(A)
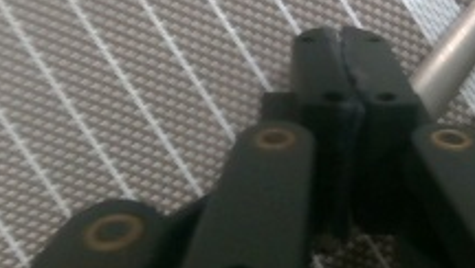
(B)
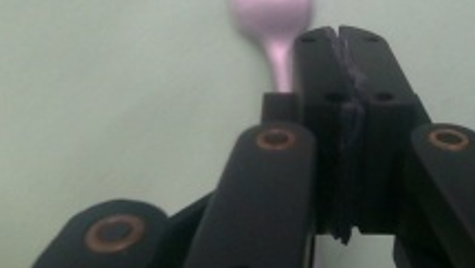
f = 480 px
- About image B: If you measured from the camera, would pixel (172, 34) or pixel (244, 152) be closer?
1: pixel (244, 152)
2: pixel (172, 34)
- 1: pixel (244, 152)
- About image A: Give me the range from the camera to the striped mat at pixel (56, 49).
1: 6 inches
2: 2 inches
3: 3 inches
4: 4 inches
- 4: 4 inches
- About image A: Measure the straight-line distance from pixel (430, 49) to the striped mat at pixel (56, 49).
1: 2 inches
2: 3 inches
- 2: 3 inches
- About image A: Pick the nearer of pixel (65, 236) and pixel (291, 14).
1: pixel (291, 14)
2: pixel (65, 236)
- 2: pixel (65, 236)
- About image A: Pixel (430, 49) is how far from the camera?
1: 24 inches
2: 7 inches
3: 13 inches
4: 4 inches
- 4: 4 inches
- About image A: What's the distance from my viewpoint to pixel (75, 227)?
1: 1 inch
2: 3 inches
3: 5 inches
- 2: 3 inches
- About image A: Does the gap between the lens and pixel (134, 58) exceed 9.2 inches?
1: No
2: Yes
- 1: No
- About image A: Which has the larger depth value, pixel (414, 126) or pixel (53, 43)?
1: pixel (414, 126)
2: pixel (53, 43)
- 2: pixel (53, 43)
